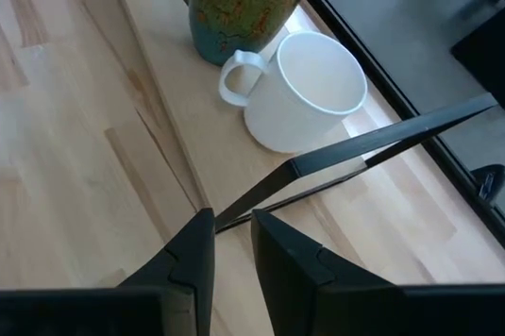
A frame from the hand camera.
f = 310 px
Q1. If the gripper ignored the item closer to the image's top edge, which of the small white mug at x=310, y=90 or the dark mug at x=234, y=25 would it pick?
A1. The small white mug

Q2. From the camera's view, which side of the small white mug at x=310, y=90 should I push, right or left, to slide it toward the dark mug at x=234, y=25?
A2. Right

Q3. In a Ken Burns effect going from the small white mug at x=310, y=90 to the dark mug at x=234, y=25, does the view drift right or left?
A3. Left

